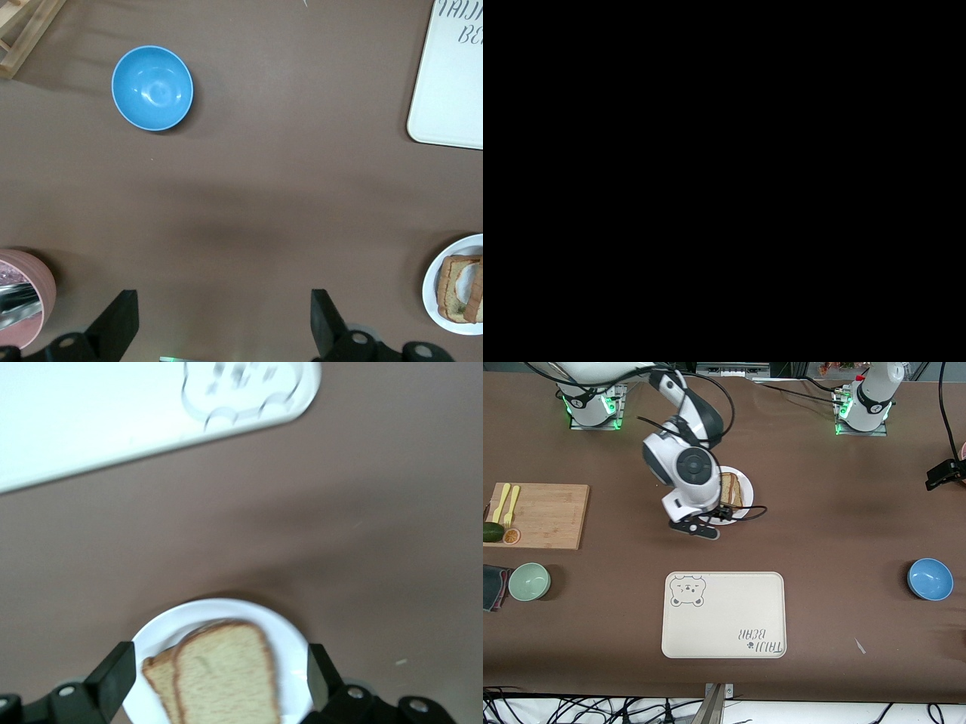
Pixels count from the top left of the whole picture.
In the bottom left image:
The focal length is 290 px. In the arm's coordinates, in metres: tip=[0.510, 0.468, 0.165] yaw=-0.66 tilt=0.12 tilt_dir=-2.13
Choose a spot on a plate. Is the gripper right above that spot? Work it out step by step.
Plate: at (290, 637)
Spot straight below the gripper: (230, 562)
Error right in the picture ≈ 0.066 m
Error up in the picture ≈ -0.080 m
Picture right, in the arm's axes = (cos(yaw), sin(yaw)) = (cos(-0.66), sin(-0.66)) = (0.790, -0.613)
Picture up, in the arm's axes = (-sin(yaw), cos(yaw)) = (0.613, 0.790)
Move = error right × picture right + error up × picture up = 0.066 × (0.790, -0.613) + (-0.080) × (0.613, 0.790) = (0.003, -0.104) m
Goal = tip + move = (0.510, 0.468) + (0.003, -0.104) = (0.513, 0.364) m
Distance to move = √(0.003² + (-0.104)²) = 0.104 m
Lined up (within 0.02 m)? 0.104 ≥ 0.02, so no
